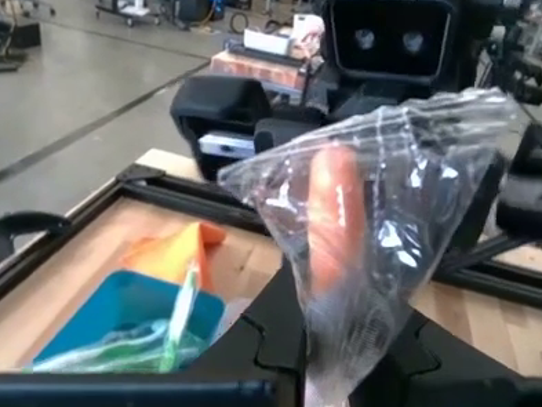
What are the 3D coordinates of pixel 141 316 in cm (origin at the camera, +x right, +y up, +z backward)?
(-13.8, -12.1, -47.5)

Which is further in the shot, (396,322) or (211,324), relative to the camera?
(211,324)

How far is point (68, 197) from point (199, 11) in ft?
14.222

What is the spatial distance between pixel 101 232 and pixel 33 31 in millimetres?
4548

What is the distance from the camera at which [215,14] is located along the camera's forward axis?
5.968 m

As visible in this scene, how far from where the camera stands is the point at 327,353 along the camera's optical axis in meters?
0.082

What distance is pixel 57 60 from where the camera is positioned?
414.7cm

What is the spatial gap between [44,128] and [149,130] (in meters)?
0.659

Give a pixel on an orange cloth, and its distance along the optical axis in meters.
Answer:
(174, 257), 0.509 meters

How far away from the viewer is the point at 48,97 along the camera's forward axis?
11.006 feet

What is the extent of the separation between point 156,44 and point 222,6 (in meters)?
1.208

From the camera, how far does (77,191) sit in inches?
91.80

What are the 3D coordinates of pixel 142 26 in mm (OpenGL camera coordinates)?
(-1620, 2229, -5687)

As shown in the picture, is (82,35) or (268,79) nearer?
(268,79)

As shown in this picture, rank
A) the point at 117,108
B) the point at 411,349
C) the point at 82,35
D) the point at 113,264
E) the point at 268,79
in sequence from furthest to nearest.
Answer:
the point at 82,35 → the point at 117,108 → the point at 268,79 → the point at 113,264 → the point at 411,349

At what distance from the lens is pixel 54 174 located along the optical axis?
243.4cm

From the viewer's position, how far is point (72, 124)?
9.906ft

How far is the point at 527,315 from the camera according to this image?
0.614 m
